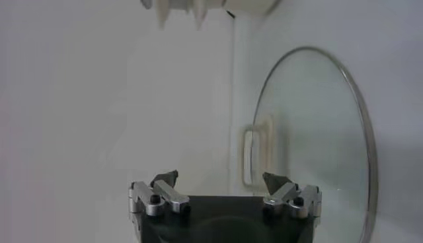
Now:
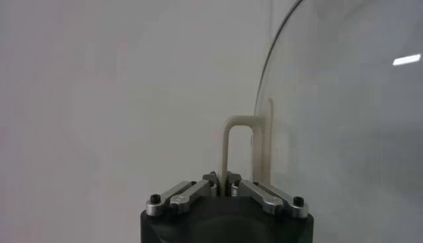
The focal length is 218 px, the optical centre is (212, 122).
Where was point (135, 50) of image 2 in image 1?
[110, 68]
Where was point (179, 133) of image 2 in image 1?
[150, 143]
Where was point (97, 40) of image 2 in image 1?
[74, 58]
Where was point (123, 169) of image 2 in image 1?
[96, 177]
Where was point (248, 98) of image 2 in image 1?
[211, 112]
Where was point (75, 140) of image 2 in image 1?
[49, 150]
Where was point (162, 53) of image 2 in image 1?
[135, 72]
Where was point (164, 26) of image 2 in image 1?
[137, 48]
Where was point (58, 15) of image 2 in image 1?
[35, 33]
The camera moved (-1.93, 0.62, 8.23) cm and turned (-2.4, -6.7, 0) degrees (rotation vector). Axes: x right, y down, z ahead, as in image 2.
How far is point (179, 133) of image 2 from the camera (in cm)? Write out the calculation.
Same point in image 1: (150, 143)
Lens distortion: small
Corrected for the turn = (150, 143) rotated by (2.4, 6.7, 0) degrees = (177, 133)
Disparity in x = 177 - 179 = -2 px, too small to triangulate
Depth: about 56.8 cm
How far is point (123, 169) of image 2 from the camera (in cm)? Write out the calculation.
Same point in image 1: (96, 177)
Lens distortion: small
Corrected for the turn = (96, 177) rotated by (2.4, 6.7, 0) degrees = (128, 165)
Disparity in x = 128 - 123 = 5 px, too small to triangulate
Depth: about 55.9 cm
